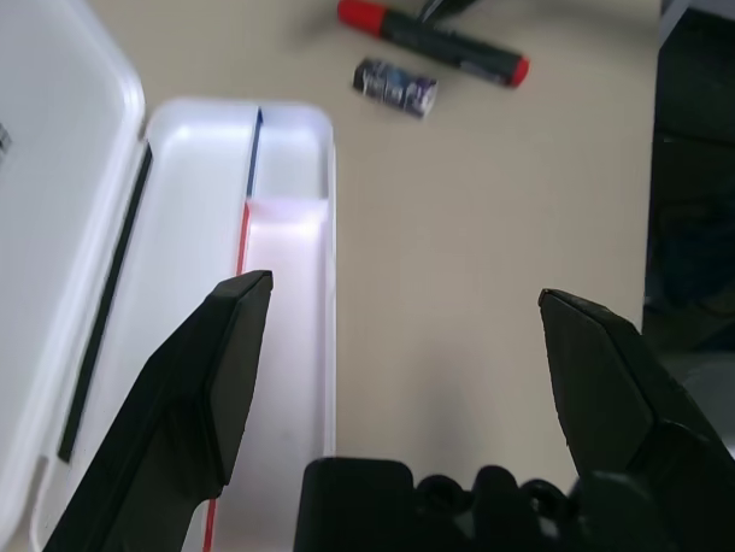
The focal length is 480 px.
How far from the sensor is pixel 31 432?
131mm

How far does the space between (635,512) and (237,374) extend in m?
0.071

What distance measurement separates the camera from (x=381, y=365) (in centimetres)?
17.9

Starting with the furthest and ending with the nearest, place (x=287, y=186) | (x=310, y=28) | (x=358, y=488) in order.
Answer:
(x=310, y=28), (x=287, y=186), (x=358, y=488)

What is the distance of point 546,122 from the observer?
0.265 m

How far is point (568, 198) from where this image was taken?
0.772ft

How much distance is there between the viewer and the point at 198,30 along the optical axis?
290mm

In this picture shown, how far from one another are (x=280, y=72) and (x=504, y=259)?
167 millimetres

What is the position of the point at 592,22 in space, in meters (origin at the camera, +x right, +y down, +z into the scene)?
(0.154, -0.174, 0.323)

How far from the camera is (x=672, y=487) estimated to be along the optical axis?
0.240 feet

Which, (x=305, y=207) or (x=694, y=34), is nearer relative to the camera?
(x=305, y=207)

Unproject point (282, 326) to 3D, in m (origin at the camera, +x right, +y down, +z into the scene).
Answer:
(-0.033, 0.019, 0.183)

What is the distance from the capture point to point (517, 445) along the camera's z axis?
0.551 ft

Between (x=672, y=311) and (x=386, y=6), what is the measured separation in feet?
3.275

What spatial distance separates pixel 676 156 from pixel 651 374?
4.501 ft

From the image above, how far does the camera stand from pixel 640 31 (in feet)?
1.051

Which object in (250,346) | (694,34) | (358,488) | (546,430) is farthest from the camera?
(694,34)

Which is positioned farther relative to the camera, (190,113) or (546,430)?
(190,113)

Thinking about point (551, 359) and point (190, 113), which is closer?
point (551, 359)

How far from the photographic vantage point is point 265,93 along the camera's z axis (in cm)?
26.3

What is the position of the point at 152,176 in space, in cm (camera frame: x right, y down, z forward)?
(-9.7, -4.5, 21.7)

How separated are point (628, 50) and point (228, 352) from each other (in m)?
0.336
